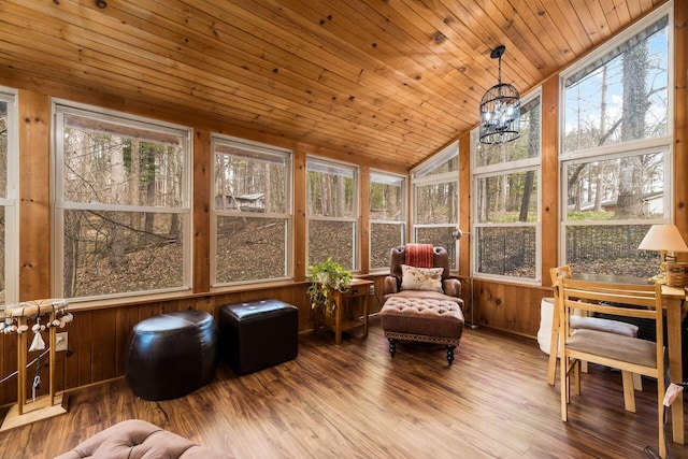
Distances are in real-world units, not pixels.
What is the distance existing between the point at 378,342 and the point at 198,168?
2630mm

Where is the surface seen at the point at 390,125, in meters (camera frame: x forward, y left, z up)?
(3.59, -0.57, 1.27)

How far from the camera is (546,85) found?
3.35 metres

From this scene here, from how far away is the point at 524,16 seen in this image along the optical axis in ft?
7.93

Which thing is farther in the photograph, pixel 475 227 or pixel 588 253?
pixel 475 227

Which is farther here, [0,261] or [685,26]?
[685,26]

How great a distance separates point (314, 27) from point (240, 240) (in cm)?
211

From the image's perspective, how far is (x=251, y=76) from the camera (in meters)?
2.49

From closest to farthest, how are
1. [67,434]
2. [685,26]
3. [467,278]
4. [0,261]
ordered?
[67,434], [0,261], [685,26], [467,278]

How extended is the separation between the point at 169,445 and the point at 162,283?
1932mm

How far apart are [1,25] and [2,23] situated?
2 centimetres

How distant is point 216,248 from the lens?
3.01 meters

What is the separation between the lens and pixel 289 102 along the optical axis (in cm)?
289

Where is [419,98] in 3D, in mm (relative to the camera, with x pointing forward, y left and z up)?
(3199, -825, 1428)

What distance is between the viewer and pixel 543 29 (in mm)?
2619

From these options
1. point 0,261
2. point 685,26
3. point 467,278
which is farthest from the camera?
point 467,278

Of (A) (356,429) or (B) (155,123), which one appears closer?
(A) (356,429)

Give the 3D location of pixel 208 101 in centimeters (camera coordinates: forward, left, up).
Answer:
(267, 124, 116)

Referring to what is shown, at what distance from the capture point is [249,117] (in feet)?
9.84

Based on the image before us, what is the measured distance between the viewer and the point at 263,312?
8.71ft

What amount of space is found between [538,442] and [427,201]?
10.9ft

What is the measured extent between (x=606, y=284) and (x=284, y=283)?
2846 mm

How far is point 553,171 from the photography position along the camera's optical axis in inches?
129
